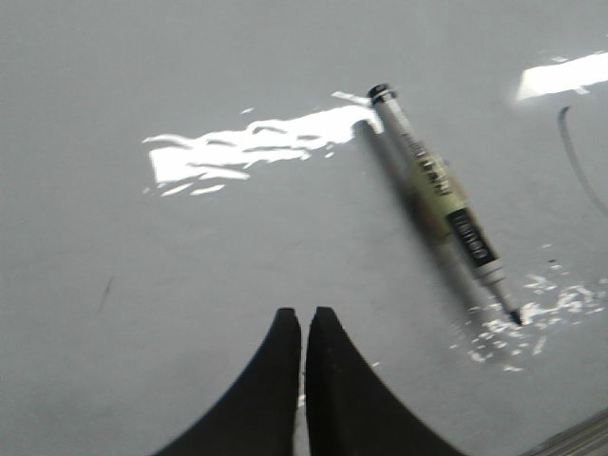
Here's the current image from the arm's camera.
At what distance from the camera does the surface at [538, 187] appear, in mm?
265 millimeters.
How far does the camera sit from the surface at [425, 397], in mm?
207 millimeters.
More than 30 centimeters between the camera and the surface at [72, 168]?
No.
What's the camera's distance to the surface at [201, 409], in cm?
18.9 centimeters.
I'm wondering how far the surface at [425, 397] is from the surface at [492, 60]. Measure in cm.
21.0 centimeters.
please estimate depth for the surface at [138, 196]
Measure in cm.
21.5 centimeters.
